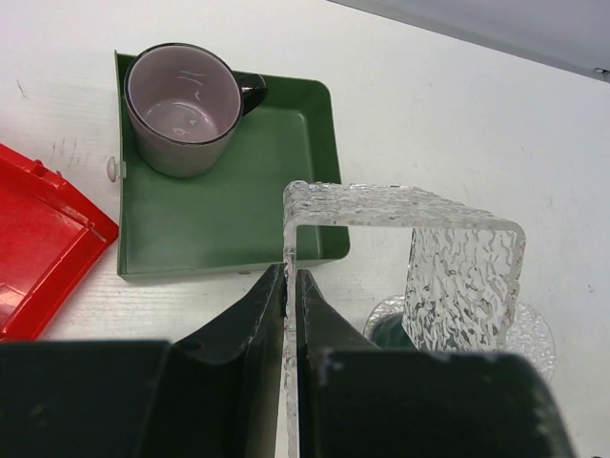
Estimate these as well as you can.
The estimated width of the mauve mug is ninety millimetres.
As the crow flies, the tray at pixel (214, 221) to the mauve mug at pixel (187, 102) is one hundred eighteen millimetres.
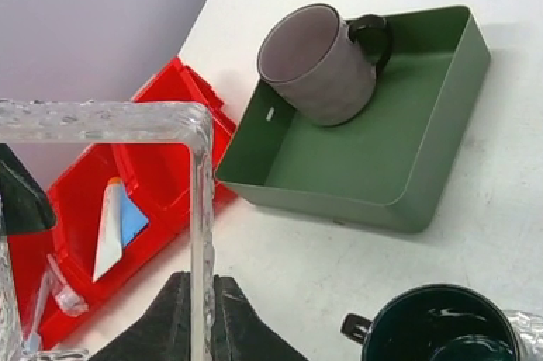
As the crow flies, the tray at pixel (376, 170) to the mauve mug at pixel (329, 62) is one hundred five millimetres.
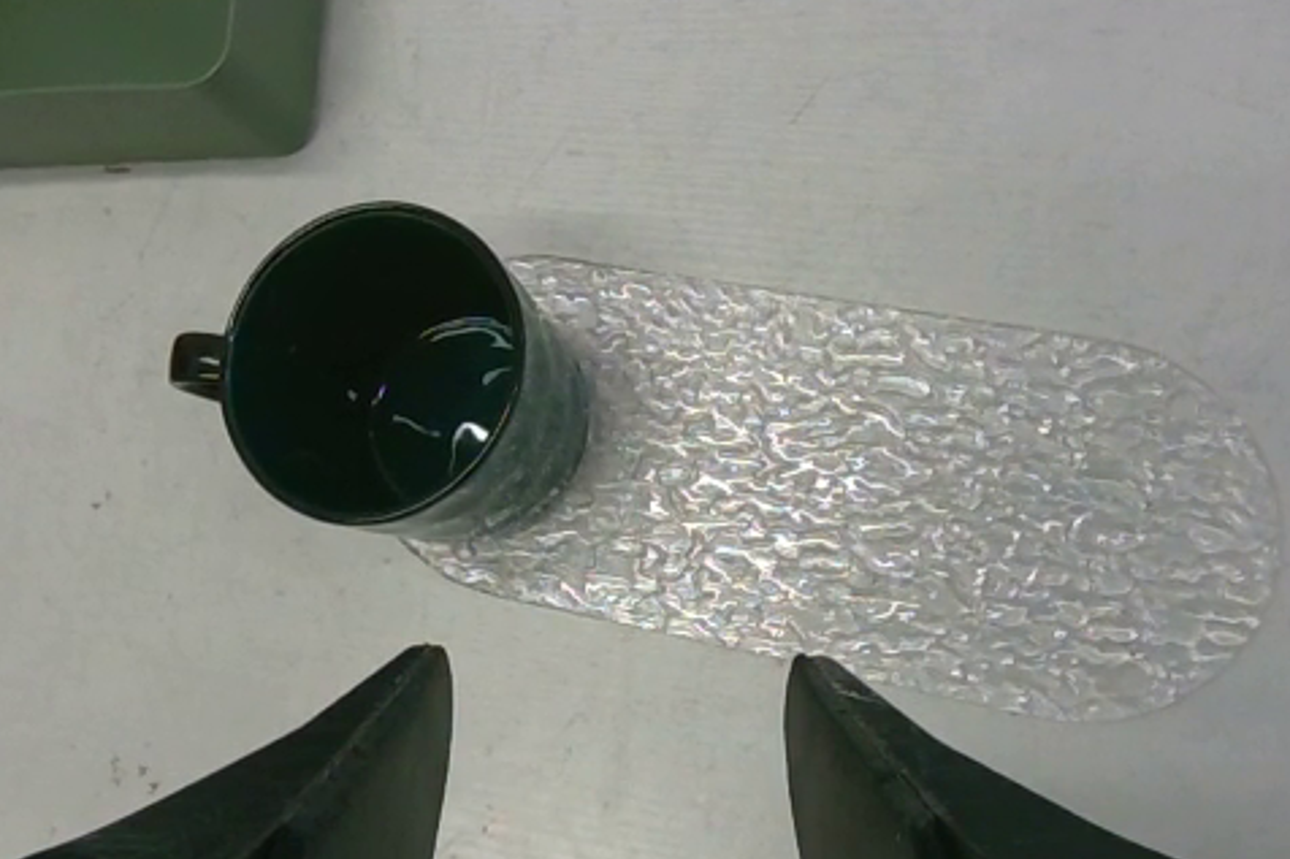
As the crow flies, the green box at pixel (147, 31) to the dark mug at pixel (402, 396) is one hundred ninety-three millimetres.
